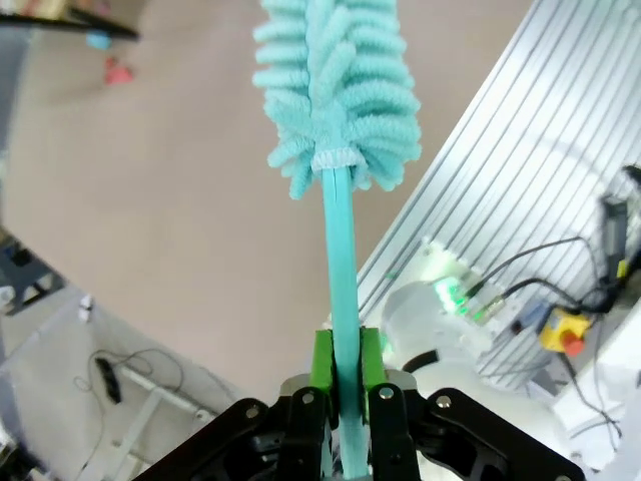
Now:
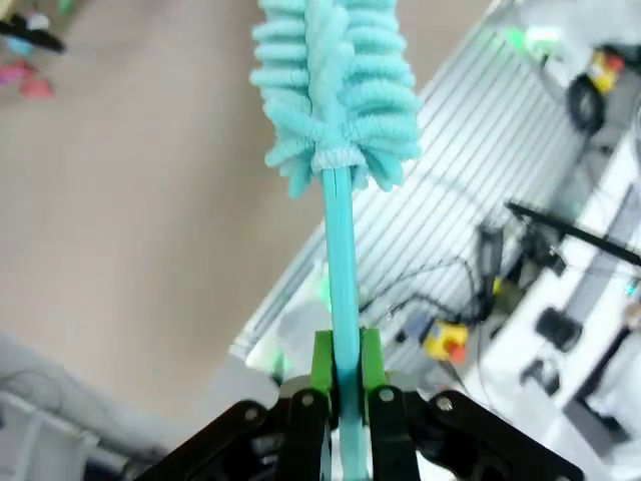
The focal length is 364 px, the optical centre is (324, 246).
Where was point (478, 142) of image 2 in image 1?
[591, 102]
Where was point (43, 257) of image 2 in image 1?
[135, 228]
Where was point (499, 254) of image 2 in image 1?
[623, 231]
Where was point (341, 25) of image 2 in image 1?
moved
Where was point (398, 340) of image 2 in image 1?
[514, 329]
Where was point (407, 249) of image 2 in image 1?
[523, 223]
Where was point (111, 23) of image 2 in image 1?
[178, 8]
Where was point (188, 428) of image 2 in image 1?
hidden
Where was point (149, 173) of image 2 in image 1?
[230, 143]
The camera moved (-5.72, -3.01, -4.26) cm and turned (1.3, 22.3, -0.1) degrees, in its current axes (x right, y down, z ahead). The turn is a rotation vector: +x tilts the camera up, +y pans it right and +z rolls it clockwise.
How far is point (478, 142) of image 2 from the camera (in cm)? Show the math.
Match in image 1: (591, 102)
Lens distortion: too large to triangulate
Estimated depth ≈ 65.2 cm
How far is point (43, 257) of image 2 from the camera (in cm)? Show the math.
Match in image 1: (135, 228)
Lens distortion: too large to triangulate
Estimated depth ≈ 37.0 cm
